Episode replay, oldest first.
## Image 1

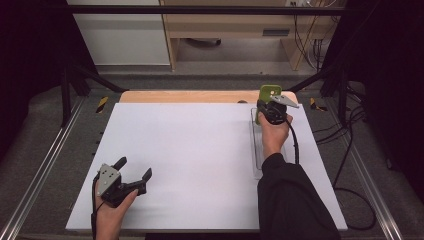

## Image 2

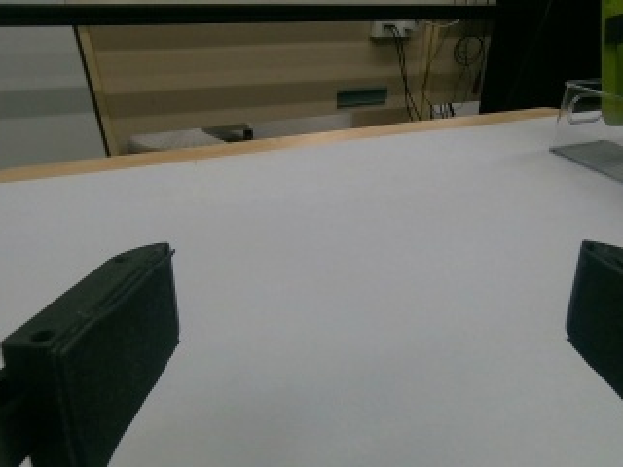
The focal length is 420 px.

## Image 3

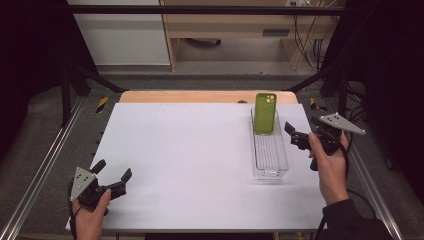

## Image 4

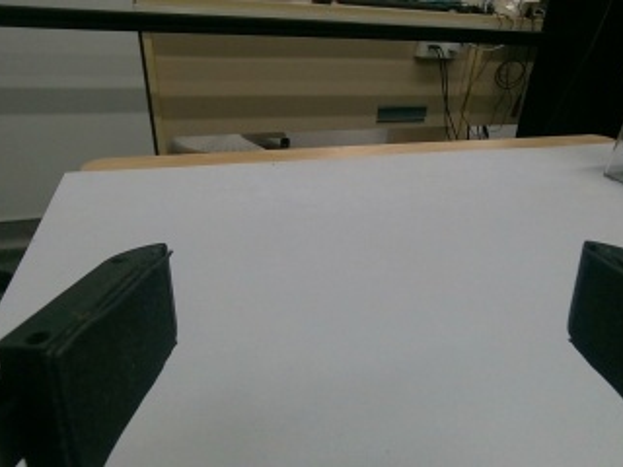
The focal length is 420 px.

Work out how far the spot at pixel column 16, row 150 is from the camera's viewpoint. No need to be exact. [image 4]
129 cm.
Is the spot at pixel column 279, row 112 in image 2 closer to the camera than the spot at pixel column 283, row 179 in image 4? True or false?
False.
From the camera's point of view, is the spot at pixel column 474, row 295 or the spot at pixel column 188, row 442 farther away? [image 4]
The spot at pixel column 474, row 295.
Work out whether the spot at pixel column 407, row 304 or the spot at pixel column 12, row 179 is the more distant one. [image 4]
The spot at pixel column 12, row 179.
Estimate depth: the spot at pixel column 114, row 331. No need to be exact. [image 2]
7 cm.
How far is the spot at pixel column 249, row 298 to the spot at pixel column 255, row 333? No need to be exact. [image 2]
3 cm.
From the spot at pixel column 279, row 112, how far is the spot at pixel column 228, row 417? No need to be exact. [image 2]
144 cm.
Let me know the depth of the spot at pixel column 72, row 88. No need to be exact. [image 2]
123 cm.
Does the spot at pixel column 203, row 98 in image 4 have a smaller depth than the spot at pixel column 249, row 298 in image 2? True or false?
False.
